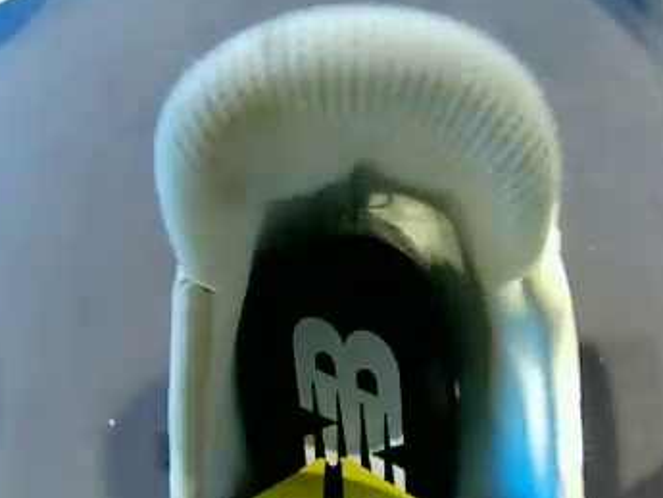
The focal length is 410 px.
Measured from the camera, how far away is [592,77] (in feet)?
0.567

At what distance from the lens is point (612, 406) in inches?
5.44

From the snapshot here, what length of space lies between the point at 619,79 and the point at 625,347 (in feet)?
0.486

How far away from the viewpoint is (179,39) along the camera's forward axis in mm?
176

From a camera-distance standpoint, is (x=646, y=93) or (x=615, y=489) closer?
(x=615, y=489)

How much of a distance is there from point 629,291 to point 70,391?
0.253 meters

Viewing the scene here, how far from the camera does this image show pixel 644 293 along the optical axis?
14.9 cm

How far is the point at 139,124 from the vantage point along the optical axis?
165mm

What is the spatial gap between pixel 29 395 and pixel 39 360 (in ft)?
0.060

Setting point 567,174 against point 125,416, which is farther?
point 567,174

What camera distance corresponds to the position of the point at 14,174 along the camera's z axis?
16.3 cm

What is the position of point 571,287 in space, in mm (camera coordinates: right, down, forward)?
(101, 13, 149)

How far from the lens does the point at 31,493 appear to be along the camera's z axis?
0.129m

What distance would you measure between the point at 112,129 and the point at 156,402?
124mm

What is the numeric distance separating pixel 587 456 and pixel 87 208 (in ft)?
0.806

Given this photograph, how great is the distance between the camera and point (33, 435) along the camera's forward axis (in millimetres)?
136

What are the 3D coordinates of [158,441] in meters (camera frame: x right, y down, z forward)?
(-0.069, 0.074, 0.137)

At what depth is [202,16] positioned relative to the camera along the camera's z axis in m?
0.179

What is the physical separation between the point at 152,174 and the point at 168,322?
63mm

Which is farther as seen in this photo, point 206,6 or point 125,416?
point 206,6

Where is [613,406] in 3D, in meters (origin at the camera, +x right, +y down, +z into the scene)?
(0.126, 0.065, 0.138)
